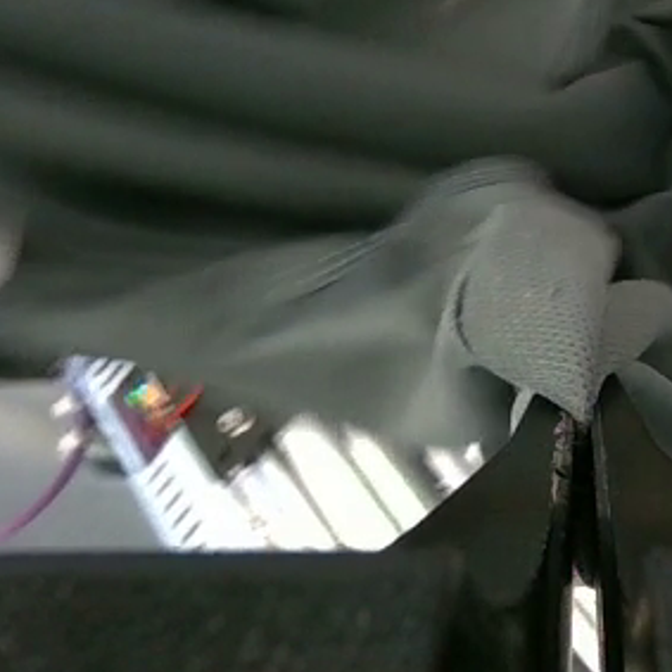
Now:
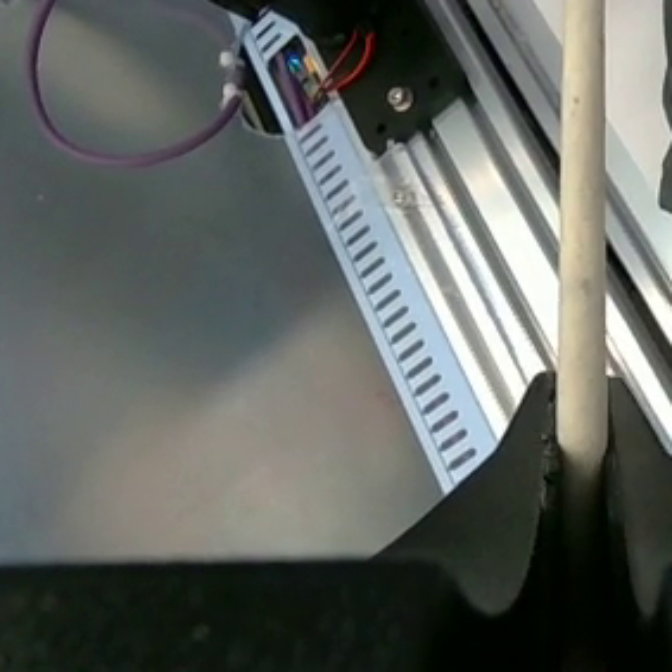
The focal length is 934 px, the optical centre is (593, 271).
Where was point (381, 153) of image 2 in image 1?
[230, 481]
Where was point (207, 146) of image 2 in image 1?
[51, 508]
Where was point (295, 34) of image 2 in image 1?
[134, 367]
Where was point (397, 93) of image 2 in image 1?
[236, 414]
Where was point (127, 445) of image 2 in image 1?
out of view
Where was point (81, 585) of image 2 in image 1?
on the gripper
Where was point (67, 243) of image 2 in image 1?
out of view
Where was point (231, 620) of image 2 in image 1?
on the gripper
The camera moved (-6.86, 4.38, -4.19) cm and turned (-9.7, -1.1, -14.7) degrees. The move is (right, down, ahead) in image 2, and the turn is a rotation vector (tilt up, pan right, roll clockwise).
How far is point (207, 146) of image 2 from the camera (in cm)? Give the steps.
In image 1: (51, 508)
Lens distortion: too large to triangulate
Depth ~ 58.4 cm
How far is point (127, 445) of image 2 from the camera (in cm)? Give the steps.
In image 1: out of view, so can't triangulate
Depth ~ 57.2 cm
